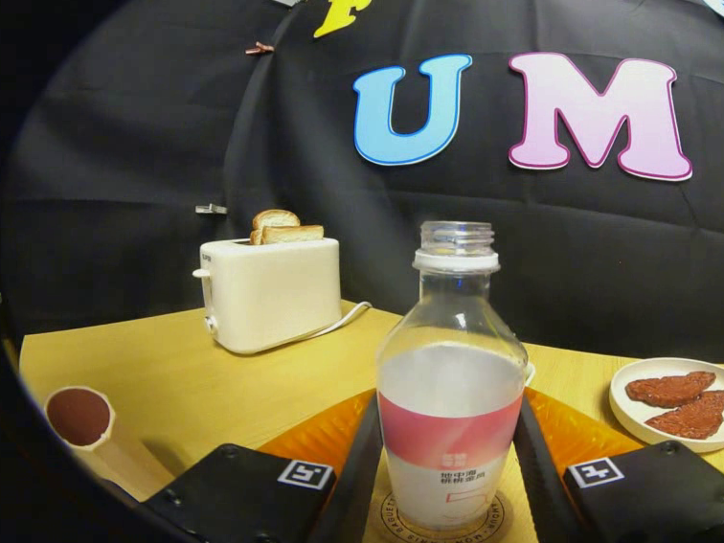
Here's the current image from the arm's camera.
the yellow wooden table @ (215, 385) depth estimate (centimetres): 35.0
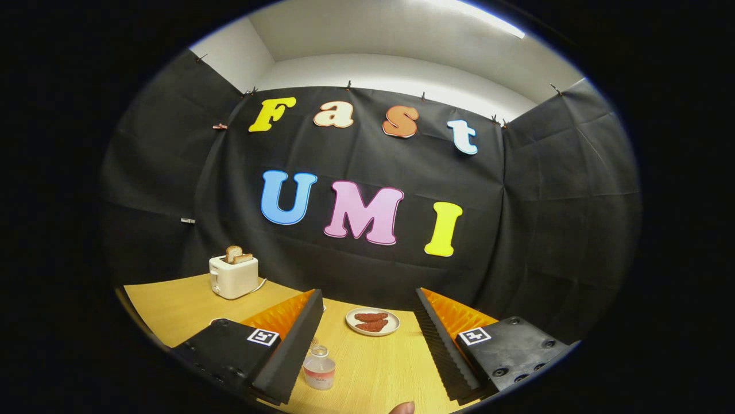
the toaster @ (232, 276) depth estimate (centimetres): 50.5
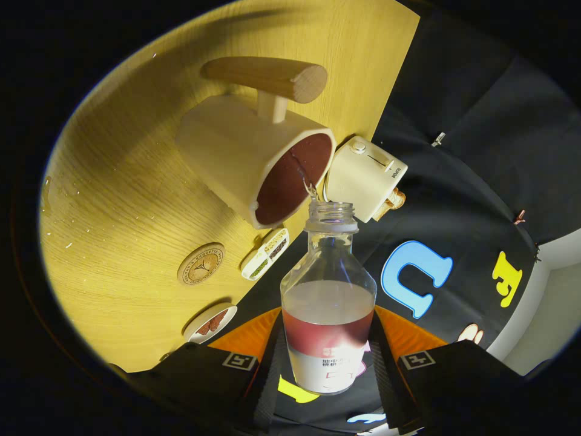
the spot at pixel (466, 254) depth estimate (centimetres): 63.8
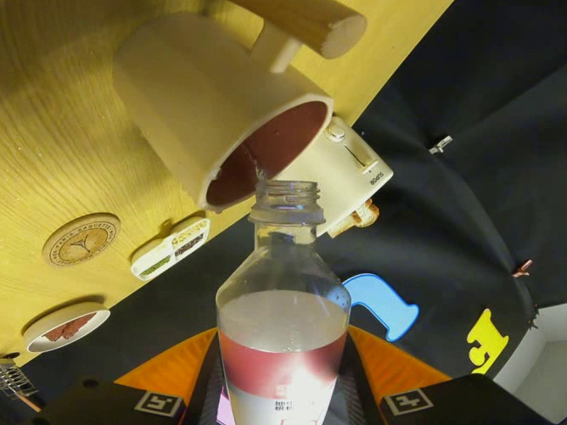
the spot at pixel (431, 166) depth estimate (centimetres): 99.6
